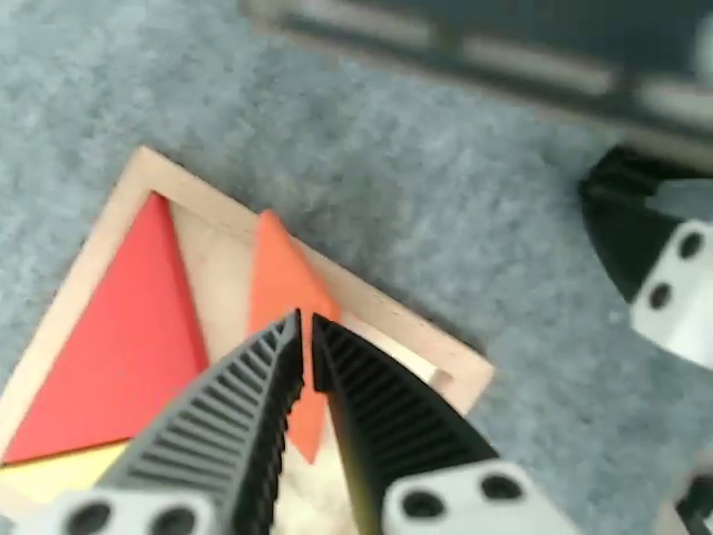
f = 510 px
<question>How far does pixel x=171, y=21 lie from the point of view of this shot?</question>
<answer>142 millimetres</answer>
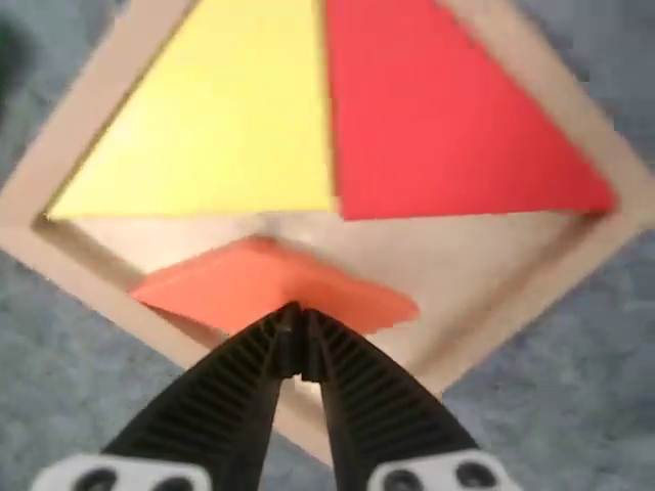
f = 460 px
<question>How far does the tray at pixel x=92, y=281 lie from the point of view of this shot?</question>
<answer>122 millimetres</answer>
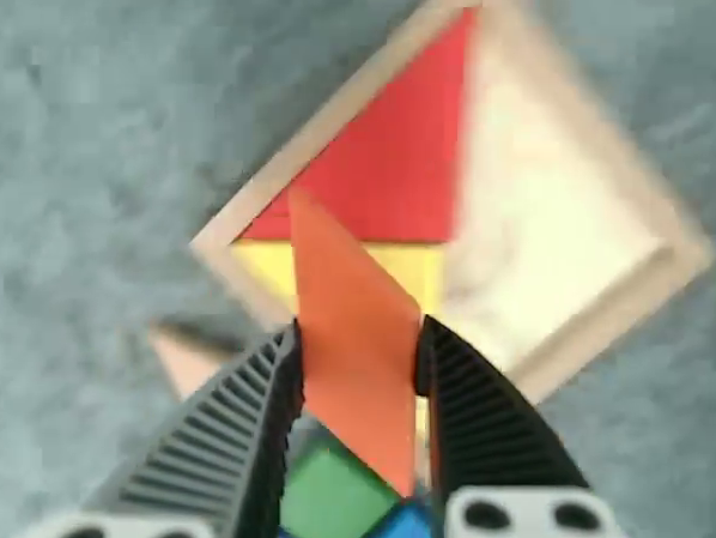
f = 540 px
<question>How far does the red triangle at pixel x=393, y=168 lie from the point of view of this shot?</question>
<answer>164 millimetres</answer>
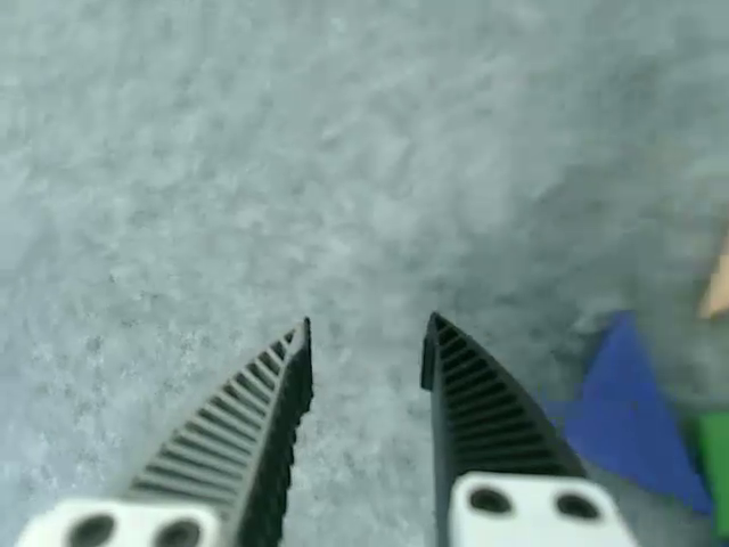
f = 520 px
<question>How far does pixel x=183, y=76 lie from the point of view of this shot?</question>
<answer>223 millimetres</answer>
